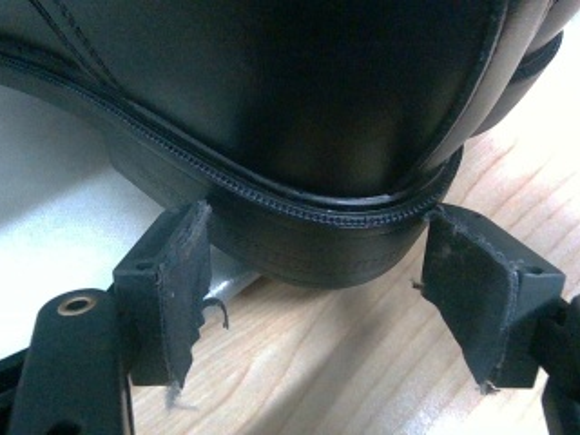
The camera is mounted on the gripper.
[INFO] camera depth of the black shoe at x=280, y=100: 0.082 metres
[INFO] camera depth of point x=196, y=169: 0.089 metres
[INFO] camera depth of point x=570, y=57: 0.216 metres
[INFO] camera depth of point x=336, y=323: 0.138 metres
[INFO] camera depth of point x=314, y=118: 0.083 metres
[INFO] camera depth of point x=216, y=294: 0.141 metres
